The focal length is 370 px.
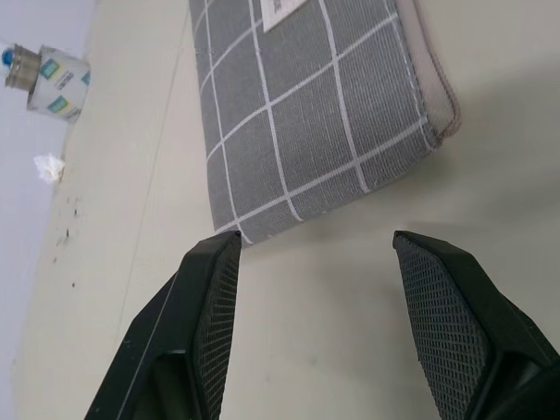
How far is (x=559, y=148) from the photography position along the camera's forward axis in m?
0.085

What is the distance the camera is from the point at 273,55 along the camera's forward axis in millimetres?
152

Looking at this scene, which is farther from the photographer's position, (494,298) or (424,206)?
(424,206)

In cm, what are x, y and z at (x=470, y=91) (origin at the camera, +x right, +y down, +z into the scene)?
(5.3, -3.3, 10.2)

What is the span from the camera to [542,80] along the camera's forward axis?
0.296 ft

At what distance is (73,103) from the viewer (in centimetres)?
49.6

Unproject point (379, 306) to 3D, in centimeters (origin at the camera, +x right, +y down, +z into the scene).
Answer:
(3.0, 2.9, 10.9)

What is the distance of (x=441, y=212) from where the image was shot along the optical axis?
0.100m

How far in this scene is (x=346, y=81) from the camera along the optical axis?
4.76 inches

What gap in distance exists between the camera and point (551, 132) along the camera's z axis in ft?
0.286

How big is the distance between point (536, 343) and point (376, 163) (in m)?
0.065

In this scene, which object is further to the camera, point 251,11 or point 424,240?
point 251,11

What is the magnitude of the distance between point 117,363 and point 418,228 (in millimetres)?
82

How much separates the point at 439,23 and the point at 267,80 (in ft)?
0.226

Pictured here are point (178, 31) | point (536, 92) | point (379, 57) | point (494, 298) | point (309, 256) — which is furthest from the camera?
point (178, 31)

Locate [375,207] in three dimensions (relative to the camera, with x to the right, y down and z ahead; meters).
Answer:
(0.031, -0.001, 0.117)

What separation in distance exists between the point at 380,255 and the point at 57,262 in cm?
49.8

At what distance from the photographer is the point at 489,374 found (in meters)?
0.060

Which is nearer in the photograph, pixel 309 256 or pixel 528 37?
pixel 528 37

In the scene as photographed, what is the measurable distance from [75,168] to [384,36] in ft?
1.572

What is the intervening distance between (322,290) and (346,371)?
0.028 metres

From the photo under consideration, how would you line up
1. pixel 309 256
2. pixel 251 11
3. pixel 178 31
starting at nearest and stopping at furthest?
pixel 309 256, pixel 251 11, pixel 178 31

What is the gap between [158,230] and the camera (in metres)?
0.251
